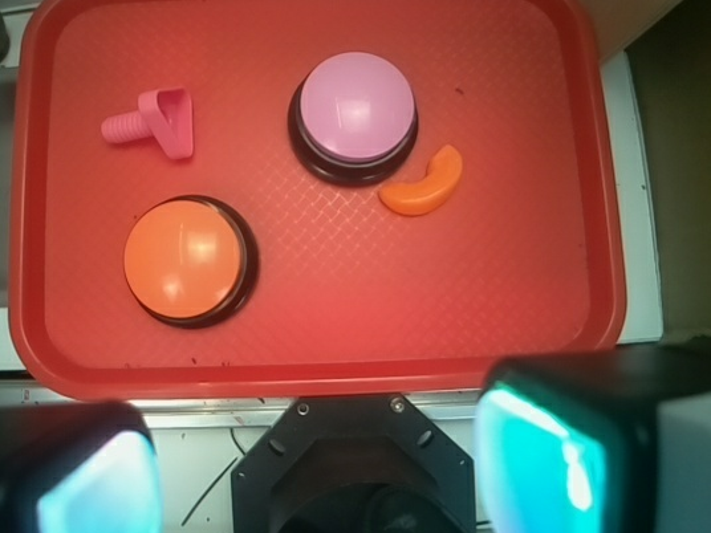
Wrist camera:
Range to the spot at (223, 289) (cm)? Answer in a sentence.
Seen from the camera, the spot at (223, 289) lies at a depth of 25.8 cm.
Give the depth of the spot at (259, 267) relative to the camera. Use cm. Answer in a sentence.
In camera coordinates, the spot at (259, 267) has a depth of 29.1 cm.
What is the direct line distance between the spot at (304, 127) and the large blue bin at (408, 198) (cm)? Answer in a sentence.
The camera can't see the large blue bin from here.
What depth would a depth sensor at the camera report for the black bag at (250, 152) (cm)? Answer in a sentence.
I don't see a black bag.
